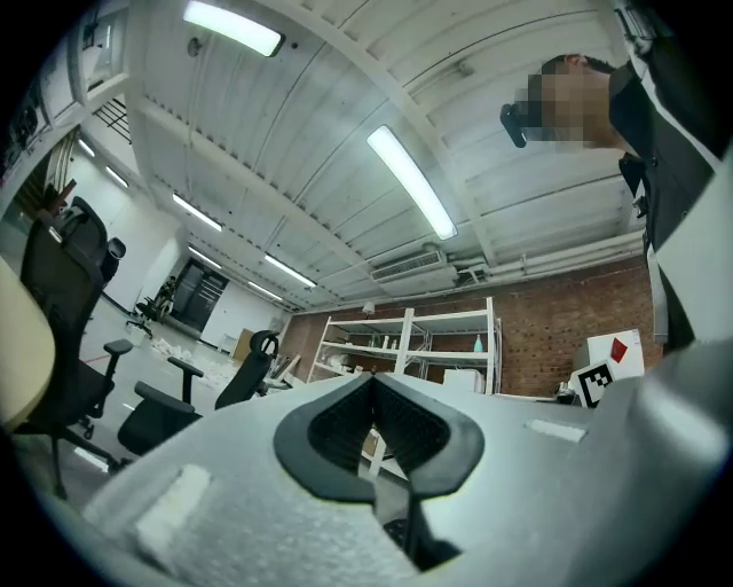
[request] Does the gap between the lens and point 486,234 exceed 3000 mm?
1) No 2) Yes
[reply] 1
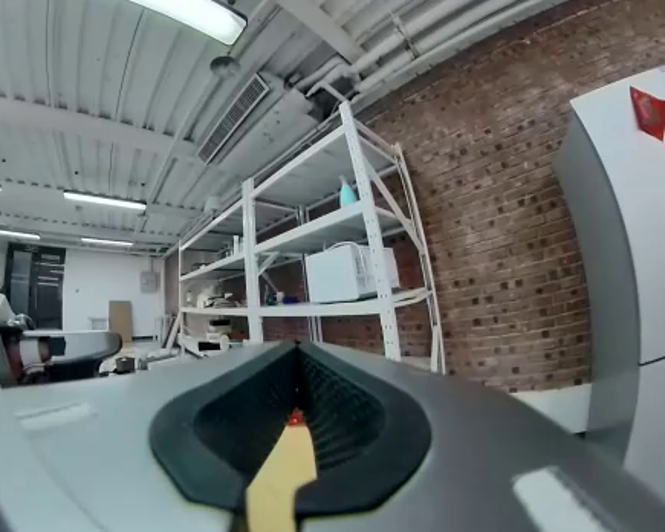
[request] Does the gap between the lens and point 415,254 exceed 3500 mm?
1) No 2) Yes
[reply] 1
